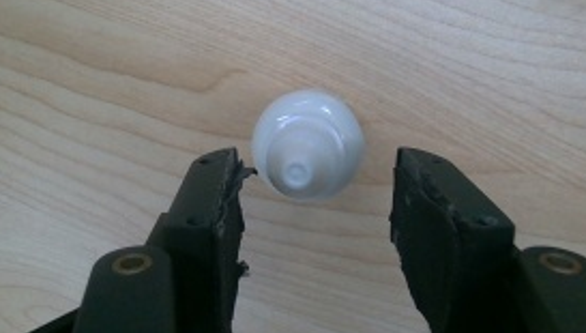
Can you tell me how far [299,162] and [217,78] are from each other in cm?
6.9

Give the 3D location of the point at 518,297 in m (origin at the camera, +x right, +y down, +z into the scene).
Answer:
(0.033, 0.019, 0.070)

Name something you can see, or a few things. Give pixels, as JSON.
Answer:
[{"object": "small white bottle", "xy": [305, 142]}]

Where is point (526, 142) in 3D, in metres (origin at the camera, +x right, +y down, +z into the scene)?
(0.084, -0.009, 0.169)

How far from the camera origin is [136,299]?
0.202 feet

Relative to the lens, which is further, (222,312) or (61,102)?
(61,102)

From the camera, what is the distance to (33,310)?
0.651ft

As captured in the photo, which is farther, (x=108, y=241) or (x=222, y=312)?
(x=108, y=241)

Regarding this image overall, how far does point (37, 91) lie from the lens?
0.591ft

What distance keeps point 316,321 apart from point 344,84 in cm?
9.4

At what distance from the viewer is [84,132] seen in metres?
0.181

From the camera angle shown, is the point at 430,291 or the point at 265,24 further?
the point at 265,24

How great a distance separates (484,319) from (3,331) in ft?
0.680

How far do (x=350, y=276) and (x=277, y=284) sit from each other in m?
0.029

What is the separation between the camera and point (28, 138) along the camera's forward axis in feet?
0.603

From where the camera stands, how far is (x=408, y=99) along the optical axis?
17.0 centimetres

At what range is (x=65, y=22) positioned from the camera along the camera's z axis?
17.4cm

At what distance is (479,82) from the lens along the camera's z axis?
0.167 meters
